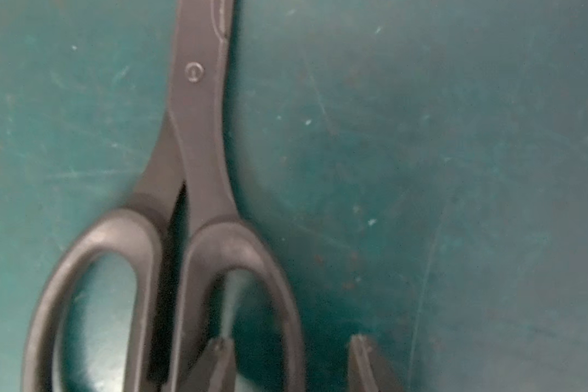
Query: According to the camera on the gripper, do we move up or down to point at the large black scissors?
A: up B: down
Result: A
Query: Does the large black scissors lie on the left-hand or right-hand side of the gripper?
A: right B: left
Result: B
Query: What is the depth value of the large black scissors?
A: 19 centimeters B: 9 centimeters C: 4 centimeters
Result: B
